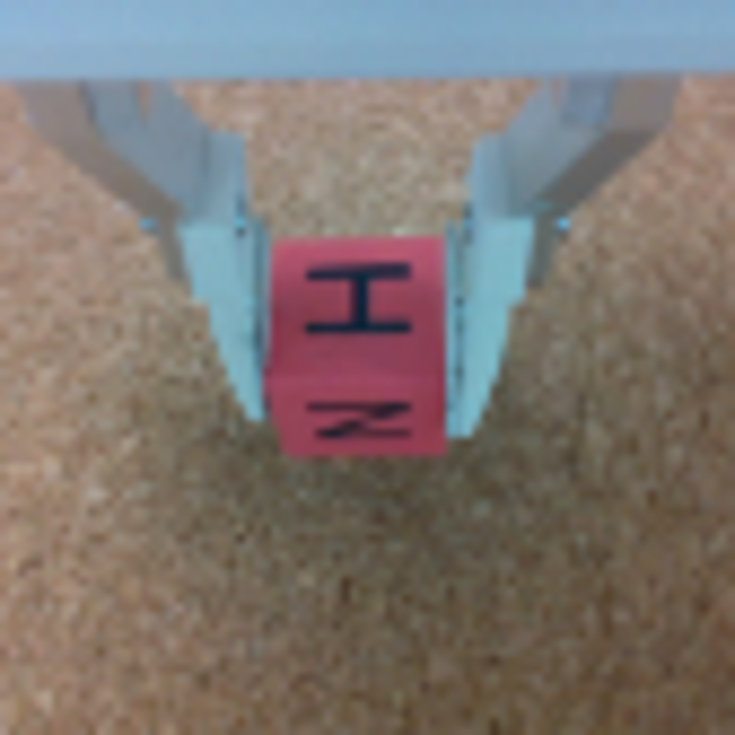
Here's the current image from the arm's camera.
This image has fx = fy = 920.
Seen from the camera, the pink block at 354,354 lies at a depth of 17.8 centimetres.
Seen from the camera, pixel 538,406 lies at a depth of 22.6 centimetres.
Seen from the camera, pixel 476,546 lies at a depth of 21.2 centimetres.
